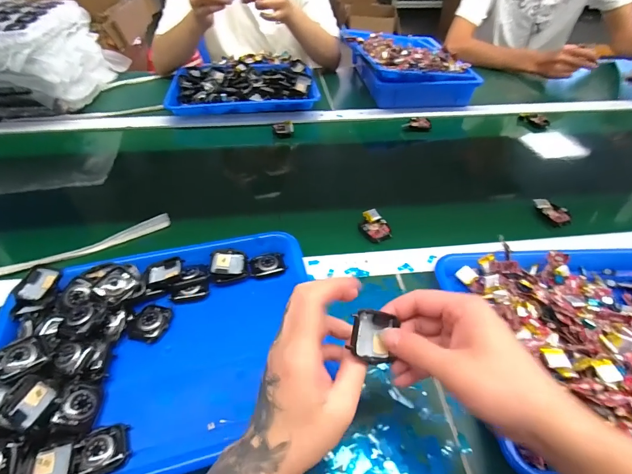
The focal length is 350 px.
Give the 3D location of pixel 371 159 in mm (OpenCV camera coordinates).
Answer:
(226, -319, 1414)

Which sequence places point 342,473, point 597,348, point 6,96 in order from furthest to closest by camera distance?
point 6,96, point 597,348, point 342,473

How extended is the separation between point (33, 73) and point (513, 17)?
1217mm

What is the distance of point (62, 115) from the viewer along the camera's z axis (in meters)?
0.742

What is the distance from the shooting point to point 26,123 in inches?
28.71

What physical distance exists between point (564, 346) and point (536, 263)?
113 mm

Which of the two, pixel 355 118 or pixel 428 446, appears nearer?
pixel 428 446

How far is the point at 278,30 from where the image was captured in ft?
3.135

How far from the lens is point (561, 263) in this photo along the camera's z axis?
443 mm

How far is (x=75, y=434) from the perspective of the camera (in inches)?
12.04

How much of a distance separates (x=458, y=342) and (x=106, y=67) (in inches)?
38.08

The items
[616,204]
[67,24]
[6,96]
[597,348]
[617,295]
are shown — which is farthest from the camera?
[616,204]

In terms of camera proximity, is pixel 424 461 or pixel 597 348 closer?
pixel 424 461

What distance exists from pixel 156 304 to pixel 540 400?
37.7 cm

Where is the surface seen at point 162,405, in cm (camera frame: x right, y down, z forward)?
(-15.3, 16.8, 34.5)

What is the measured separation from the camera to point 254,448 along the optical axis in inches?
9.12

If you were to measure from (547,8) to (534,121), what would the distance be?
1.654 feet

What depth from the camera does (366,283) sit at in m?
0.443

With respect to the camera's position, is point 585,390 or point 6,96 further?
point 6,96

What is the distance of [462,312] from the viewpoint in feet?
0.814

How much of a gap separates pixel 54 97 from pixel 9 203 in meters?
0.432

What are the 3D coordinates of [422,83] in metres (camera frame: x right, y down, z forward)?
(0.234, -0.337, 0.759)

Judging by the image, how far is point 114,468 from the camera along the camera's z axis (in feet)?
0.970
